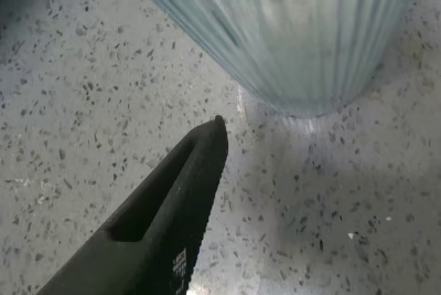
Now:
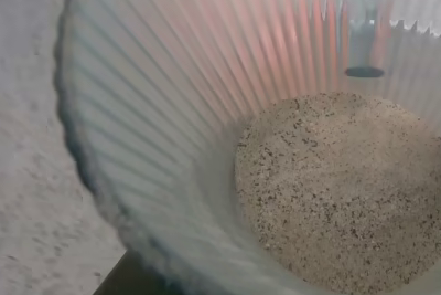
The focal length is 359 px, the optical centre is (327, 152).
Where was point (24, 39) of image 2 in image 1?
out of view
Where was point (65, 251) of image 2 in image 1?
out of view
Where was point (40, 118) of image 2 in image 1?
out of view
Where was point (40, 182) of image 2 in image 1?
out of view
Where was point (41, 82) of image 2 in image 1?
out of view
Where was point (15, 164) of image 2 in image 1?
out of view
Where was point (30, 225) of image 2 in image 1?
out of view
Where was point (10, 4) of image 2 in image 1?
out of view
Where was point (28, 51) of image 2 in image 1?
out of view
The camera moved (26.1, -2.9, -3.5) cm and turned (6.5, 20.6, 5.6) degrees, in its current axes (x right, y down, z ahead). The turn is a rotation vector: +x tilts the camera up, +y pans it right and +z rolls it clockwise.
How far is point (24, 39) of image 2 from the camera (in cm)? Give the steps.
In image 1: out of view, so can't triangulate
Depth ≈ 25.8 cm
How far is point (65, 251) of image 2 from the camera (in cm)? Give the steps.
In image 1: out of view, so can't triangulate
Depth ≈ 23.0 cm
